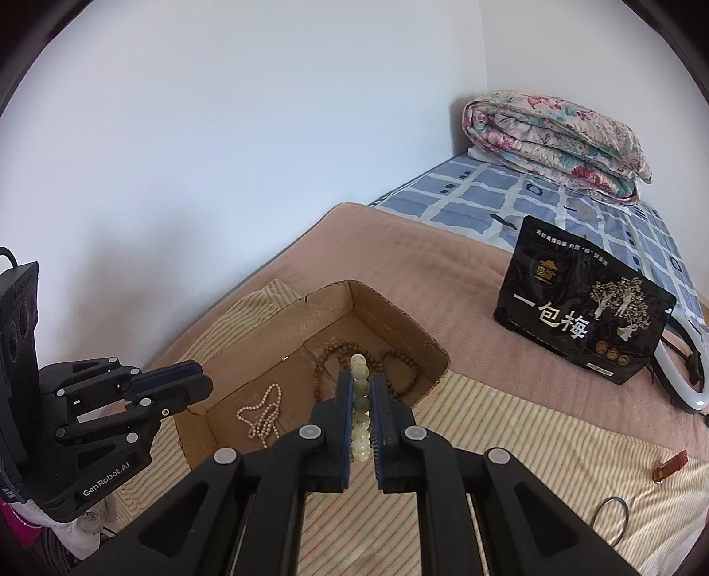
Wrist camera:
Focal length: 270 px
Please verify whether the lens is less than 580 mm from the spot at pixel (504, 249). yes
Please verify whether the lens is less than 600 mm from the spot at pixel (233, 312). yes
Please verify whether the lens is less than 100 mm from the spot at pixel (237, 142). no
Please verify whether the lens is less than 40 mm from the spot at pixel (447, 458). no
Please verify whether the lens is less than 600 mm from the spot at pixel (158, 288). yes
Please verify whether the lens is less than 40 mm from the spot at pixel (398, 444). no
